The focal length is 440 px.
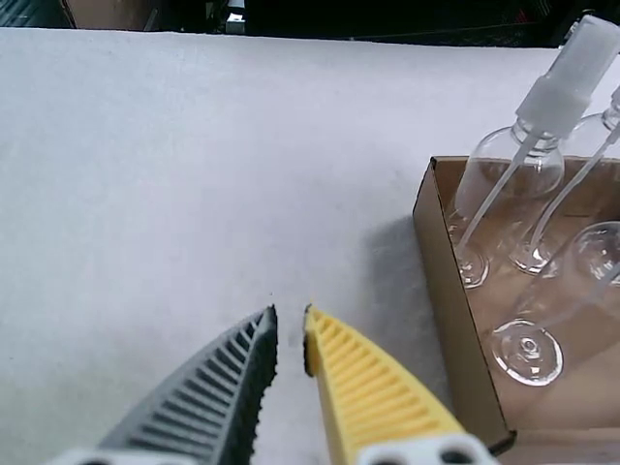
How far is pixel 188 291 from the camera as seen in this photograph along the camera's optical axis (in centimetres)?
25.8

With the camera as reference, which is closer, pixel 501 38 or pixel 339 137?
pixel 339 137

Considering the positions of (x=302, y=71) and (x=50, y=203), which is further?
(x=302, y=71)

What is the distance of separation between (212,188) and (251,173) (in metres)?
0.030

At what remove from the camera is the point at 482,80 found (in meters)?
0.395

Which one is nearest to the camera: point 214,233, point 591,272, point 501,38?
point 591,272

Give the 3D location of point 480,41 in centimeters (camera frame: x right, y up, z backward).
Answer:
(24.5, 27.5, -62.7)

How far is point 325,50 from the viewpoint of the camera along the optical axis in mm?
413

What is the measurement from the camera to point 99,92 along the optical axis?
0.364 m

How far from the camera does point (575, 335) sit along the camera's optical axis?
253 mm

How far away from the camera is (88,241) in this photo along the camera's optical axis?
27.5 cm

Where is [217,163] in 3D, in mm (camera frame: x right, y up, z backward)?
(-67, 52, -322)

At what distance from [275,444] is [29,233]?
20.0cm

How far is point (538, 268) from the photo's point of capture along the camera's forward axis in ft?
0.913

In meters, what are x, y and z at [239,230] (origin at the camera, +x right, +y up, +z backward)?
(-0.046, 0.002, -0.288)

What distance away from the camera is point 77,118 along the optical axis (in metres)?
0.343

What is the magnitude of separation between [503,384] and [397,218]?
11.9 centimetres

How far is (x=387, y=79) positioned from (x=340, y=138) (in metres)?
0.089

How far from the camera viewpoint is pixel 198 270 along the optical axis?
26.7 centimetres

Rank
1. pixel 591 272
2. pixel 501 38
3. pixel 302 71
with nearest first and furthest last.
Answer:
pixel 591 272, pixel 302 71, pixel 501 38

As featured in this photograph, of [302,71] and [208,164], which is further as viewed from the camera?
[302,71]

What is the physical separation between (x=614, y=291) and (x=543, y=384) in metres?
0.075

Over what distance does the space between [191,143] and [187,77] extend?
85 millimetres
